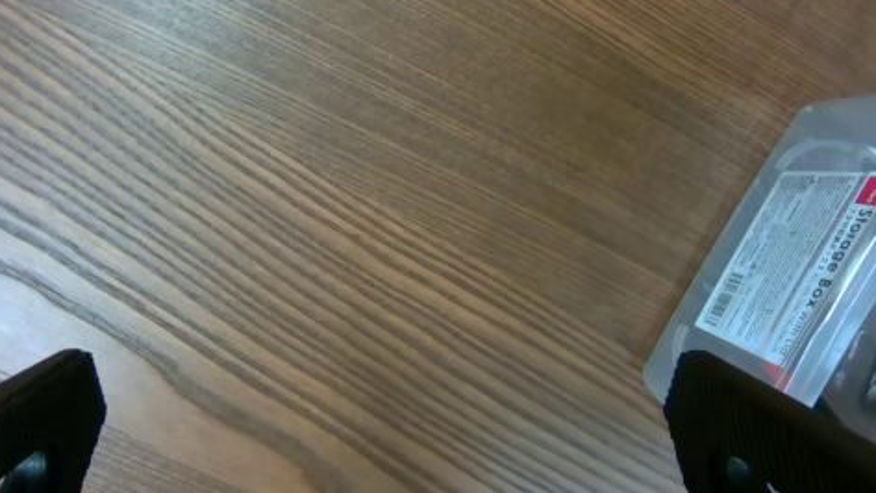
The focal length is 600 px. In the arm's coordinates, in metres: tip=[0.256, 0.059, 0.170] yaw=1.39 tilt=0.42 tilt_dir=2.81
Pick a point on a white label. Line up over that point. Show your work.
White label: pixel (782, 275)
Spot straight below the gripper: (361, 222)
Offset right in the picture ≈ 0.166 m
Offset up in the picture ≈ -0.014 m
Picture right, in the arm's axes = (cos(yaw), sin(yaw)) = (cos(1.39), sin(1.39)) = (0.180, 0.984)
Picture up, in the arm's axes = (-sin(yaw), cos(yaw)) = (-0.984, 0.180)
Move = offset right × picture right + offset up × picture up = 0.166 × (0.180, 0.984) + (-0.014) × (-0.984, 0.180) = (0.044, 0.161) m
Goal = tip + move = (0.256, 0.059) + (0.044, 0.161) = (0.300, 0.220) m
Length of the move = √(0.044² + 0.161²) = 0.167 m
Lined up before moving (within 0.02 m)? 0.167 ≥ 0.02, so no
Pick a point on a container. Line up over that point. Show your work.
Container: pixel (867, 158)
Spot straight below the gripper: (361, 222)
Offset right in the picture ≈ 0.193 m
Offset up in the picture ≈ 0.032 m
Picture right, in the arm's axes = (cos(yaw), sin(yaw)) = (cos(1.39), sin(1.39)) = (0.180, 0.984)
Picture up, in the arm's axes = (-sin(yaw), cos(yaw)) = (-0.984, 0.180)
Move = offset right × picture right + offset up × picture up = 0.193 × (0.180, 0.984) + 0.032 × (-0.984, 0.180) = (0.003, 0.196) m
Goal = tip + move = (0.256, 0.059) + (0.003, 0.196) = (0.259, 0.255) m
Length of the move = √(0.003² + 0.196²) = 0.196 m
Lined up before moving (within 0.02 m)? 0.196 ≥ 0.02, so no
